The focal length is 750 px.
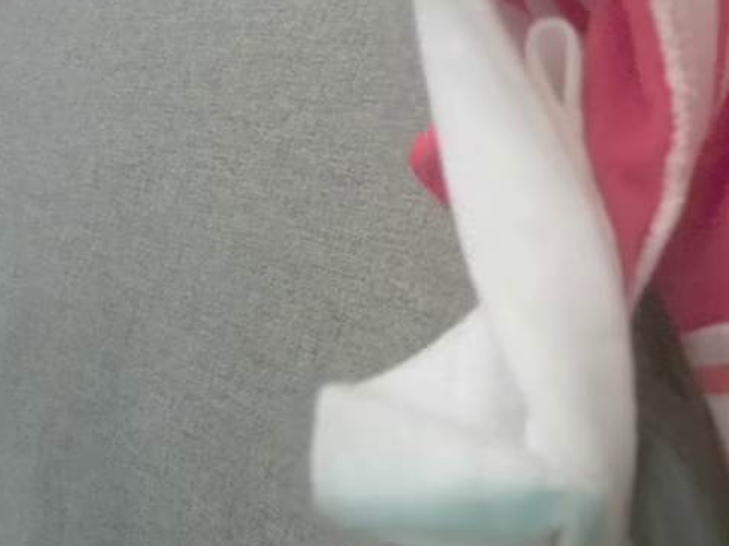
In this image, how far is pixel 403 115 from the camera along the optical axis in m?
0.188

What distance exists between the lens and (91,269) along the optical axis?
0.276 metres

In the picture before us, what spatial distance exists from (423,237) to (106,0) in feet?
0.646

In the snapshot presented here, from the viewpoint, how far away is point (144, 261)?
0.256 meters

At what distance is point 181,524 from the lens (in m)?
0.228

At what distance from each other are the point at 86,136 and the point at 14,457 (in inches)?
4.50

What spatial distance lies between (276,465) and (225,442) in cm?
2.2

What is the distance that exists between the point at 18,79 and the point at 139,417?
6.92 inches

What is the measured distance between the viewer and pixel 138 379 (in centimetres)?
24.9

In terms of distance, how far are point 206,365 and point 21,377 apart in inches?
4.09

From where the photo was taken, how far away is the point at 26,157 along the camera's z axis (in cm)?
32.5

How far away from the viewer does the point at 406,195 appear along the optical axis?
183 millimetres

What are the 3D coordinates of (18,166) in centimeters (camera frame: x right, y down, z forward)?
(-12.9, -4.2, 32.9)

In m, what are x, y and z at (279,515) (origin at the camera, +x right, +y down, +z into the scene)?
(-0.019, 0.060, 0.199)

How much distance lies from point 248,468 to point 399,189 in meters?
0.083

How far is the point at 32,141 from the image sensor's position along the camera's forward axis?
12.76 inches

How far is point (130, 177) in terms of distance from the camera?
10.61 inches

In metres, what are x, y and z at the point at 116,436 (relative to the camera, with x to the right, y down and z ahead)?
(-0.072, 0.049, 0.254)
